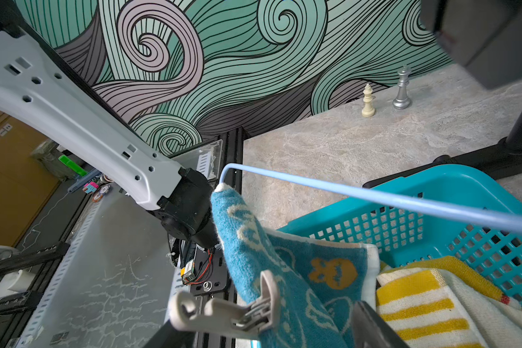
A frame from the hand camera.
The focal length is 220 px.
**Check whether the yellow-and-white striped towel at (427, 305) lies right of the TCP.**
Yes.

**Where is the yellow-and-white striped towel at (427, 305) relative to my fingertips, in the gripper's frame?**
Right: 13.4cm, then down: 7.7cm, then forward: 6.1cm.

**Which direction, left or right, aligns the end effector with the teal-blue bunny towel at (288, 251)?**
Right.

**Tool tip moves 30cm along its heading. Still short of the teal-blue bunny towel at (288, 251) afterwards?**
No.

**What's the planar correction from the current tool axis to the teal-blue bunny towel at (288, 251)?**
Right: 2.1cm, then down: 7.5cm.

